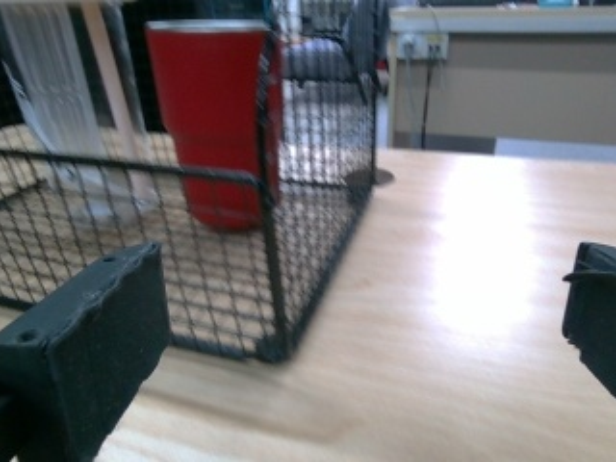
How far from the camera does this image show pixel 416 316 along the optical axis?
0.751 ft

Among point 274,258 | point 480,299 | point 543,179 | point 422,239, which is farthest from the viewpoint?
point 543,179

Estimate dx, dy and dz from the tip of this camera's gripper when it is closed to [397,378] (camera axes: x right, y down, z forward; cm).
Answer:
(2.7, 6.1, 8.2)

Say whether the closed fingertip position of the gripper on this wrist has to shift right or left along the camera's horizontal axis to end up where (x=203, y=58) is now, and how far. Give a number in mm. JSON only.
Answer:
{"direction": "left", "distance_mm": 74}

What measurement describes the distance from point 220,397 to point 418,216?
0.674 feet

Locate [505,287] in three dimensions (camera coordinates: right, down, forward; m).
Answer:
(0.119, 0.034, 0.245)

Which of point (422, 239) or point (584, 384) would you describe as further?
point (422, 239)

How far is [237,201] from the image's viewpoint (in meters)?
0.291

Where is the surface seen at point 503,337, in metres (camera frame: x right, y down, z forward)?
(0.101, 0.055, 0.210)

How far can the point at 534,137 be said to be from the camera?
1455mm

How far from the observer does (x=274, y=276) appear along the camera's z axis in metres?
0.172

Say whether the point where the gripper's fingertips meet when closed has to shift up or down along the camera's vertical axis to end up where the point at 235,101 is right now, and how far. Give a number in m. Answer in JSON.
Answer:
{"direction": "up", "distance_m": 0.087}

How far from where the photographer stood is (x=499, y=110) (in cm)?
144.6

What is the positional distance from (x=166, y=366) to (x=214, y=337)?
1.06 inches

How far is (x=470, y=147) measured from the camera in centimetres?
192.8

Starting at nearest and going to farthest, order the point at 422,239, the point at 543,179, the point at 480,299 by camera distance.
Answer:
the point at 480,299 → the point at 422,239 → the point at 543,179

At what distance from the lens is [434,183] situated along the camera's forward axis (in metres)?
0.379

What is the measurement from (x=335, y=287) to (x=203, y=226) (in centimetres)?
12.8

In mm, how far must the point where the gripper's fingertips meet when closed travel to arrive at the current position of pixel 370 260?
170

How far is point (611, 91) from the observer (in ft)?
4.313

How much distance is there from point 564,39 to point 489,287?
1417 millimetres

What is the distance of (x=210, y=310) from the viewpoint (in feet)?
0.804

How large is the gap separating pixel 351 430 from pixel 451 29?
1.477 metres

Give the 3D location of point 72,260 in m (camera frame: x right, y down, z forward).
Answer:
(-0.167, 0.021, 0.303)

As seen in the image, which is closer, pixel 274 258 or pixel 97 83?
pixel 274 258

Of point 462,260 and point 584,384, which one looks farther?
point 462,260

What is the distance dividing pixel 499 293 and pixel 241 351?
0.151m
